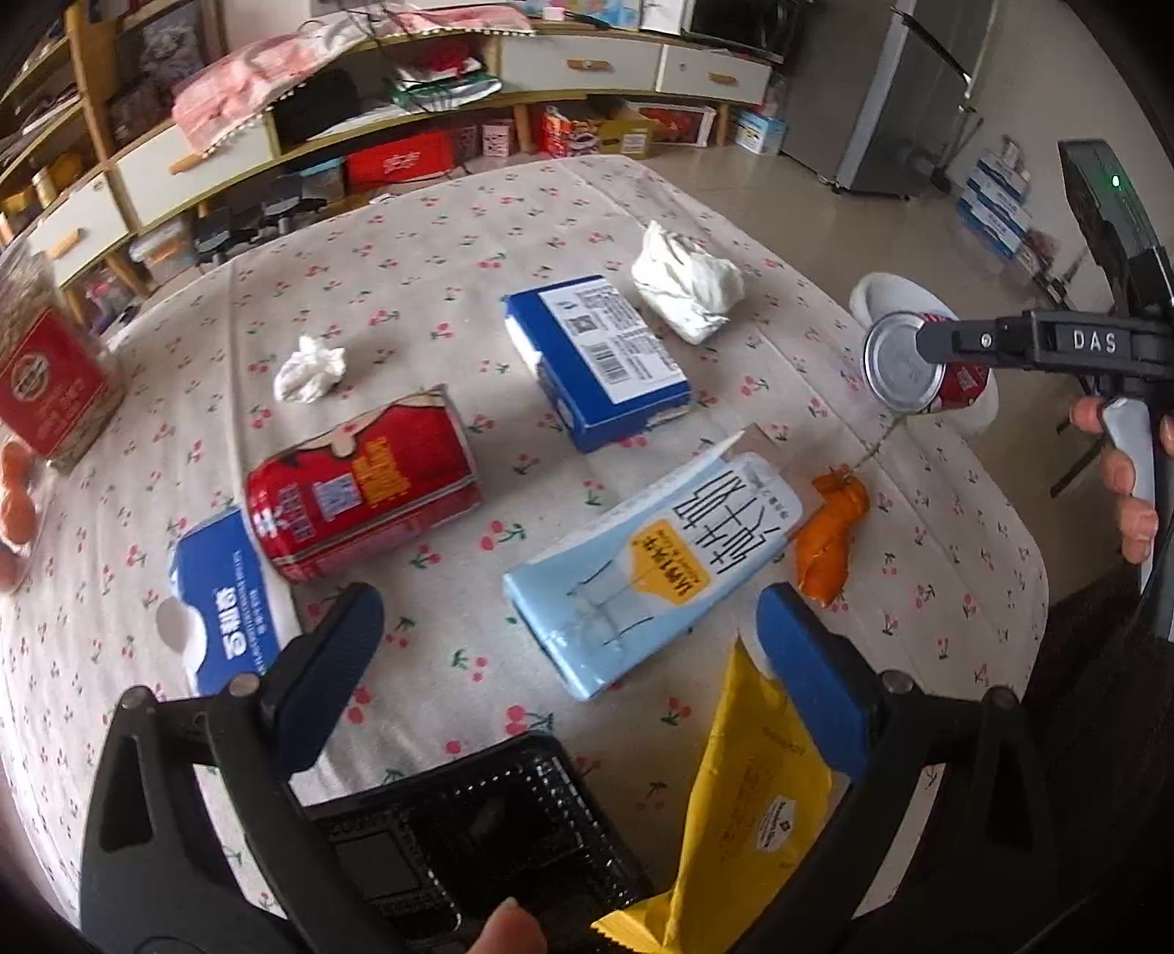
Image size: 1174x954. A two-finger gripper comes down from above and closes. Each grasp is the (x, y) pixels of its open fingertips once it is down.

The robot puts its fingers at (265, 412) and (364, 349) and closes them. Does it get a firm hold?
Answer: Yes

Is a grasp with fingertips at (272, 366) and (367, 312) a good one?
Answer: No

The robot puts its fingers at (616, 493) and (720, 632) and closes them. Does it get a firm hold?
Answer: Yes

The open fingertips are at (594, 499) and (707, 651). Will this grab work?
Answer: Yes

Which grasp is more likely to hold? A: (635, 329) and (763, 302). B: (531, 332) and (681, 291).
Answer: A

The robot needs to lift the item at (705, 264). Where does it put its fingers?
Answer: [[624, 254], [745, 327]]

